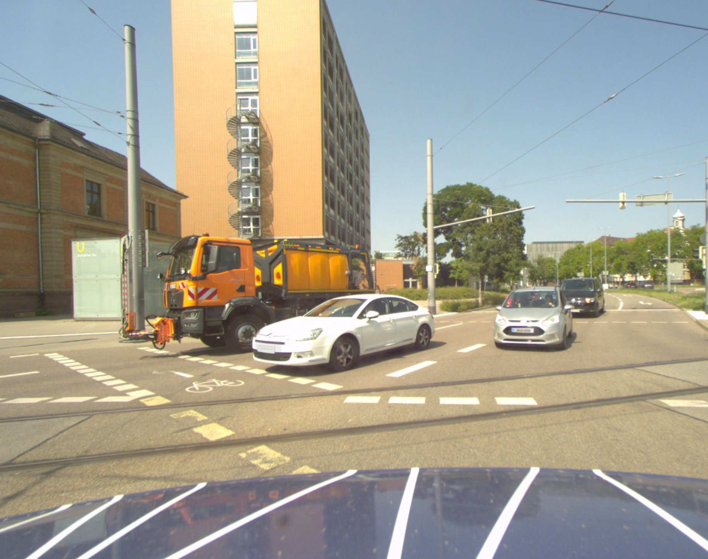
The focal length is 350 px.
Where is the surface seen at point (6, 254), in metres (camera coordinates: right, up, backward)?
(-19.29, 1.37, -24.26)

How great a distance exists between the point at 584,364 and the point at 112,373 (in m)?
10.6

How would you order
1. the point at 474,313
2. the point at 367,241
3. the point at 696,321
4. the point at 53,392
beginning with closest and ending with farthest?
the point at 53,392, the point at 696,321, the point at 474,313, the point at 367,241

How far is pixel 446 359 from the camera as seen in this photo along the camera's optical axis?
8566 mm

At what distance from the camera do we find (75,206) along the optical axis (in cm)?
2746

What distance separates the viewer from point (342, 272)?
1176 centimetres

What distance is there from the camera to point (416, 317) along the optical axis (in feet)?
28.3

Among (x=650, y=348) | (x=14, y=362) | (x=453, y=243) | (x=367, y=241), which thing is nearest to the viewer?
(x=650, y=348)

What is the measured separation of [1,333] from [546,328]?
21.2m

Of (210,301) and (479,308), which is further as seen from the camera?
(479,308)

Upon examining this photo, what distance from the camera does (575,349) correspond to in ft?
29.3

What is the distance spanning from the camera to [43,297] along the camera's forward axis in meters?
25.9

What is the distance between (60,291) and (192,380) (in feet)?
78.7

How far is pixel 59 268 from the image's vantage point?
26186mm

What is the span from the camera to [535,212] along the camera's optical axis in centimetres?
1808

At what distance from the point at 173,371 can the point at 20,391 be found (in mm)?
2298

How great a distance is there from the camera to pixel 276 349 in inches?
255

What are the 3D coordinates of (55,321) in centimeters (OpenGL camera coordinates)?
(-1637, -243, -2332)

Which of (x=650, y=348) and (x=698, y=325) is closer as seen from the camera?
(x=650, y=348)

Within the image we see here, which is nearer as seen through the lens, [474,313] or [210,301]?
[210,301]

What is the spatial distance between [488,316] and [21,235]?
2848 centimetres

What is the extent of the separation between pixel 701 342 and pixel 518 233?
4760cm

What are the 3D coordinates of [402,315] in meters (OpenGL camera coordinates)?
(1.29, -0.89, -8.69)
